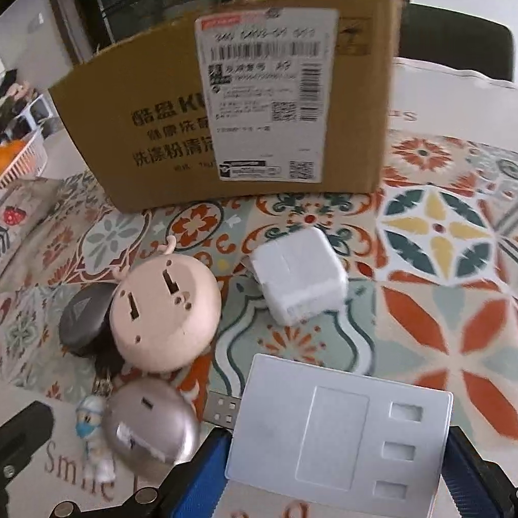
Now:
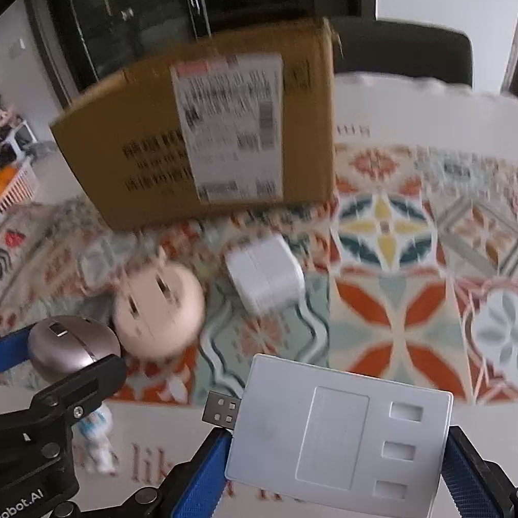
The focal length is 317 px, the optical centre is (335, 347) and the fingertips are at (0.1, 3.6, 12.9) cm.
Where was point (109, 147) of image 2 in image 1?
[116, 113]
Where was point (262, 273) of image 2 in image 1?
[294, 272]
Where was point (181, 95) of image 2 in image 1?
[206, 52]
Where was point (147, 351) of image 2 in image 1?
[147, 360]
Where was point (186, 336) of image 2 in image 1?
[196, 344]
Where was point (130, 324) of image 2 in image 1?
[128, 327]
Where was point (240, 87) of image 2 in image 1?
[280, 44]
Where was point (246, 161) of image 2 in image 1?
[280, 135]
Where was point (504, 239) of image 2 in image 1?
out of view
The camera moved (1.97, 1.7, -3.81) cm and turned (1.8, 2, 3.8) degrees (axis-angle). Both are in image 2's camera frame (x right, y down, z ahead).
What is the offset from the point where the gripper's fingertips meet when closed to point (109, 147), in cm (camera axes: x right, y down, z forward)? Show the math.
Same point in image 1: (116, 113)
Lens distortion: large, but it has little effect on this depth
Corrected for the turn = (116, 113) rotated by (-1.8, -2, -3.8) degrees = (89, 138)
Parallax in x = 89 − 109 = -20 px
Pixels from centre = 89 − 335 = -246 px
Depth = (focal length × move right − pixels from centre × move ahead) ÷ parallax = (317 × 1.97 − (-246) × (-3.81)) ÷ (-20) = (624.49 − 937.26) ÷ (-20) = -312.77 ÷ (-20) = 15.6 cm
Right of the camera ≈ -17.0 cm
Down from the camera ≈ -15.0 cm
Offset = (right, down, depth) − fingertips = (-17.0, -15.0, 15.6) − (0.1, 3.6, 12.9) = (-17.1, -18.6, 2.7) cm
If I closed now, would that point be between the fingertips? no
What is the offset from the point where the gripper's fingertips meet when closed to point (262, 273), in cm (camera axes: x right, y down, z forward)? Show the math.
Same point in image 1: (294, 272)
Lens distortion: too large to triangulate
Depth by eye ≈ 20.0 cm
Right of the camera ≈ -4.8 cm
Down from the camera ≈ -4.8 cm
Offset = (right, down, depth) − fingertips = (-4.8, -4.8, 20.0) − (0.1, 3.6, 12.9) = (-4.9, -8.4, 7.1) cm
If I closed now, would that point be between the fingertips? no
